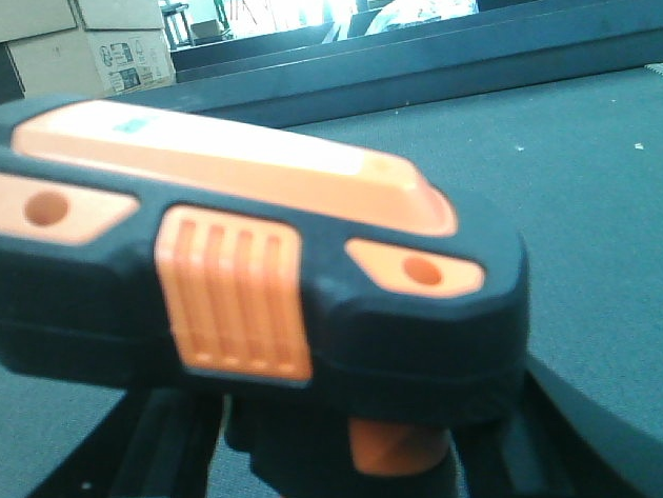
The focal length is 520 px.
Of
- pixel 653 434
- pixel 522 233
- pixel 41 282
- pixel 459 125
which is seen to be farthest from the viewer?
pixel 459 125

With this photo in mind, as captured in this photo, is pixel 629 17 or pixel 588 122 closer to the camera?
pixel 588 122

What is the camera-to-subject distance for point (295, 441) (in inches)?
3.68

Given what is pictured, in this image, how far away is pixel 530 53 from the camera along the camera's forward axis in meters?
0.62

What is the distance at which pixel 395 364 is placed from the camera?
6.9 cm

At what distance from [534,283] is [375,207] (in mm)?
280

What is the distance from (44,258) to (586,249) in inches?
13.73

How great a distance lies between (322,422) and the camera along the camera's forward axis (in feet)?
0.30

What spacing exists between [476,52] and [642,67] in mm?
193

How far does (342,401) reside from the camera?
7.4 cm

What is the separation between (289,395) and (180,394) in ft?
0.09

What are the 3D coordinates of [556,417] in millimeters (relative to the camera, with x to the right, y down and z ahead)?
(34, 26, 81)

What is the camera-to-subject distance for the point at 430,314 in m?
0.07

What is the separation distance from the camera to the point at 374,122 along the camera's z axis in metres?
0.63

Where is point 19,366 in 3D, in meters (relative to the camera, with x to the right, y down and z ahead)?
(-0.043, 0.016, 0.073)

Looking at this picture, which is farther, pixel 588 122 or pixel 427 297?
pixel 588 122

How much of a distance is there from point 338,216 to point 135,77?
804 mm

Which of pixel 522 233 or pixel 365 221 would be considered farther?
pixel 522 233

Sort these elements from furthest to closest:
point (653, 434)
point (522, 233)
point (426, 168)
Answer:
point (426, 168), point (522, 233), point (653, 434)

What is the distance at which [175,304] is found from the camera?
0.226 feet

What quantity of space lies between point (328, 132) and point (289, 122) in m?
0.07

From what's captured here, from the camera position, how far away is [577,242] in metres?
0.35

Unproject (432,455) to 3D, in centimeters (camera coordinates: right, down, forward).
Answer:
(1.8, 3.7, 9.5)
